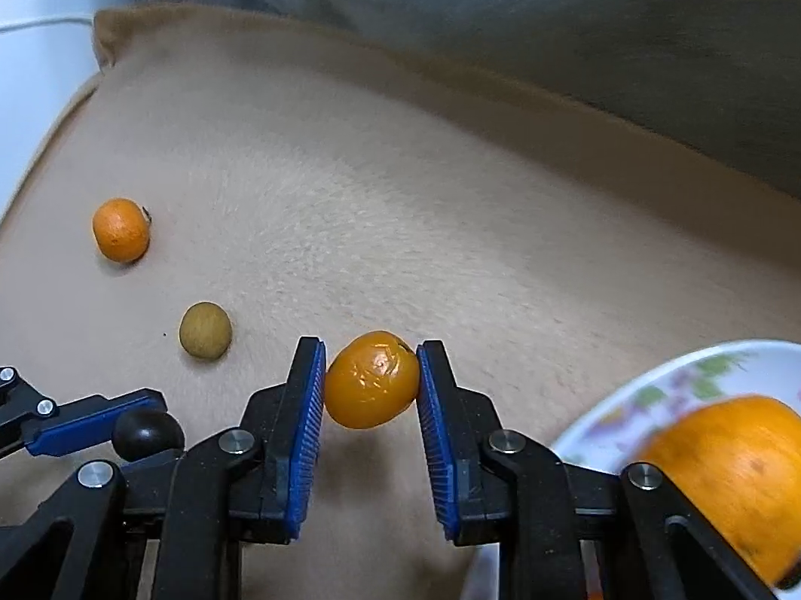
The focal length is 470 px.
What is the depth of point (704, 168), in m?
0.15
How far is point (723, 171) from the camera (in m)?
0.15
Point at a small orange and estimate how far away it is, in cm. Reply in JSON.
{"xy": [371, 380], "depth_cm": 11.4}
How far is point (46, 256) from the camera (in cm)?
28.5
